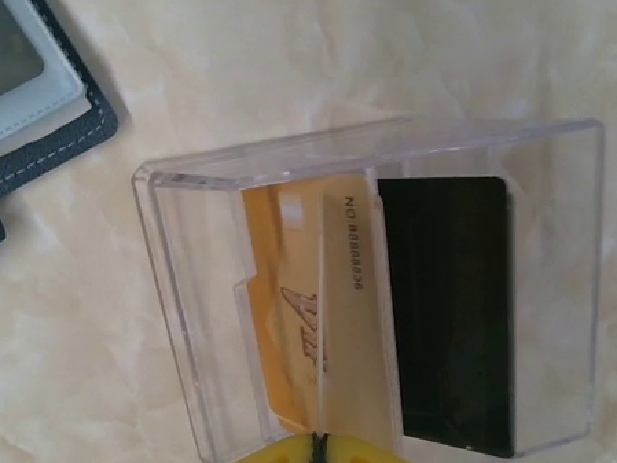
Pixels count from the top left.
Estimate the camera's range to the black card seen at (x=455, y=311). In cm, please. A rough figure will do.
15 centimeters
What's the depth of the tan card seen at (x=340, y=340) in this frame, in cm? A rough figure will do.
15 centimeters
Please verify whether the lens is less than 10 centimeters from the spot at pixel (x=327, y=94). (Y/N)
N
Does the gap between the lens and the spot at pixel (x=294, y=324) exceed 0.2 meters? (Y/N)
N
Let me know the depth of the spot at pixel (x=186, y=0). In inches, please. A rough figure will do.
6 inches
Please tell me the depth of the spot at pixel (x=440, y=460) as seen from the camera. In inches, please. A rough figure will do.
9 inches
